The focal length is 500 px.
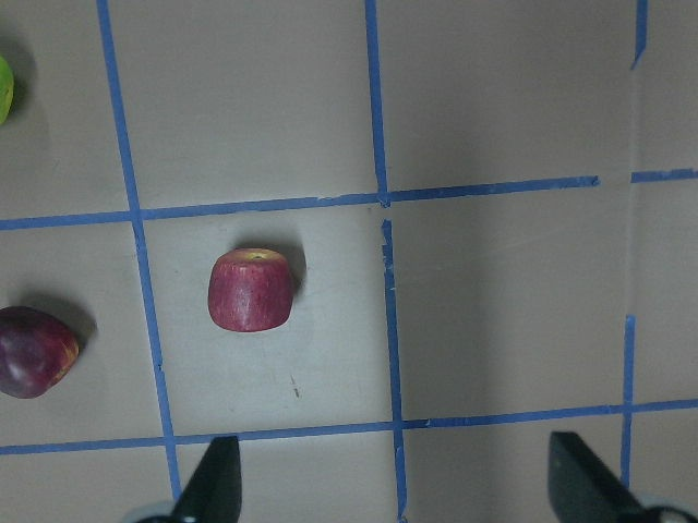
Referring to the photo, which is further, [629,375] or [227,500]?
[629,375]

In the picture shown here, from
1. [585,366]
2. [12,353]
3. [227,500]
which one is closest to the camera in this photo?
[227,500]

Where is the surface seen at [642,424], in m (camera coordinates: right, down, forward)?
(0.300, 0.170, 0.522)

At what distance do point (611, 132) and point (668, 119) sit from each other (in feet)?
0.175

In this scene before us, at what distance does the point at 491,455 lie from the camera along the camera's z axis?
528 mm

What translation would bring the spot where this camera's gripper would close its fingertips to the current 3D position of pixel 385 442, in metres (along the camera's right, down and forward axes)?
(0.021, 0.131, 0.363)

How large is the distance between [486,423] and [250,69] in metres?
0.416

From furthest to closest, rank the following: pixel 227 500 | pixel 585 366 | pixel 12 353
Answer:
pixel 585 366
pixel 12 353
pixel 227 500

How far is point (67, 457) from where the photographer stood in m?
0.524

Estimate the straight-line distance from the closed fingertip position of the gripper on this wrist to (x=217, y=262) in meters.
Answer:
0.324

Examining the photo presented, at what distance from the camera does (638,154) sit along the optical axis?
1.544 ft

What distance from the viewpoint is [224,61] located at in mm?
451

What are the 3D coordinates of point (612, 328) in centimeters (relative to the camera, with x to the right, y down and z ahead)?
(25.8, 6.8, 50.3)

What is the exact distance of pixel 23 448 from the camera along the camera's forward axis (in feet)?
1.716

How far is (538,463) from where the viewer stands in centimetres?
52.9

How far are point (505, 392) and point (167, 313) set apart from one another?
0.349 meters

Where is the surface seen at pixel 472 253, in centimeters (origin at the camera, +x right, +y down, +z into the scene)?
(11.5, -0.7, 48.7)

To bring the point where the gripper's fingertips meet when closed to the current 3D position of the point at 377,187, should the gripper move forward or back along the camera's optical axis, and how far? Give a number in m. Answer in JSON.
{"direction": "forward", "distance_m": 0.313}

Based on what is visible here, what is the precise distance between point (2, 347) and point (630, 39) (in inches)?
24.35

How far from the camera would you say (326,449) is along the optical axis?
0.524 metres

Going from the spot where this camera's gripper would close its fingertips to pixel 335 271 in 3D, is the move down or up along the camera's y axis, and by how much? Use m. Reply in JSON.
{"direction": "up", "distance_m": 0.048}

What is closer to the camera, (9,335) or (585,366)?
(9,335)

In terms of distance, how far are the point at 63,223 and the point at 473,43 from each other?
415mm

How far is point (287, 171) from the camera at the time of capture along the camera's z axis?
47.1 centimetres

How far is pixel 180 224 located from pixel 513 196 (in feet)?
1.038

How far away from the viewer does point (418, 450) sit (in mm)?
525

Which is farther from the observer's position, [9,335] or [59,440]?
[59,440]
